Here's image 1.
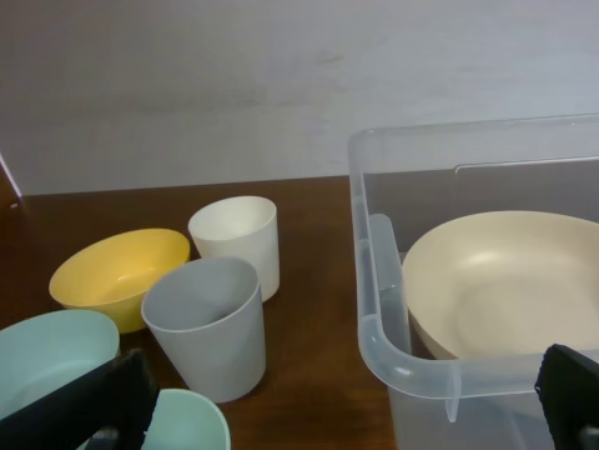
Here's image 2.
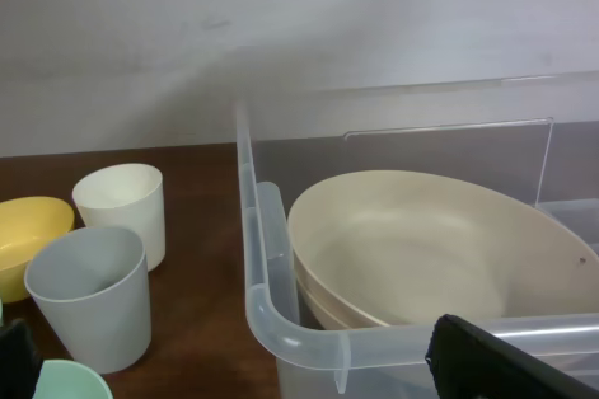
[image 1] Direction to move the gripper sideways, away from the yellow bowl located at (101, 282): right.
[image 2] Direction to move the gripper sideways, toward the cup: left.
